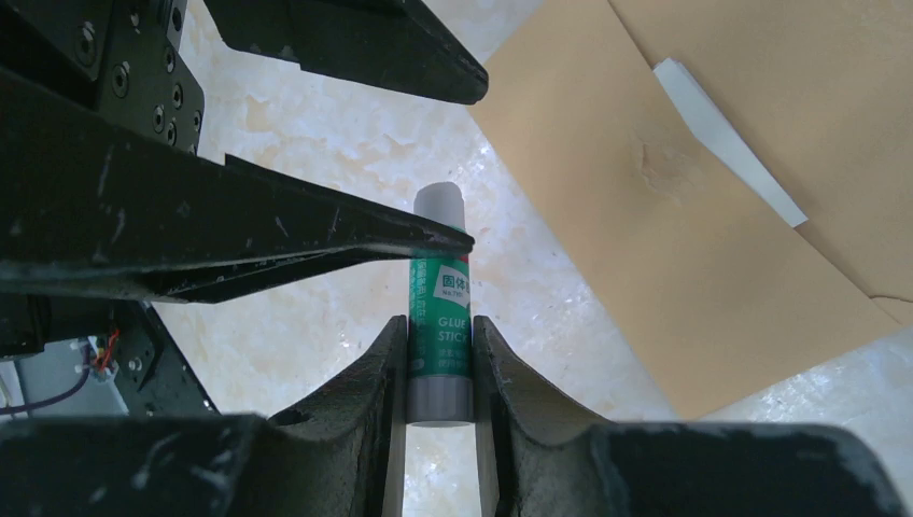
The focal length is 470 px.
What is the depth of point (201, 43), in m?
0.41
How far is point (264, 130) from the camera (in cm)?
37.1
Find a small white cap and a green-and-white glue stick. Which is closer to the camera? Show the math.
Small white cap: pixel (438, 198), depth ≈ 15.2 cm
Green-and-white glue stick: pixel (438, 397), depth ≈ 12.5 cm
Compare the depths: 12.5 < 15.2
Closer: green-and-white glue stick
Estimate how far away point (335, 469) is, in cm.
5.1
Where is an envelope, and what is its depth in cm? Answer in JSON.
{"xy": [740, 304], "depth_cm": 21.3}
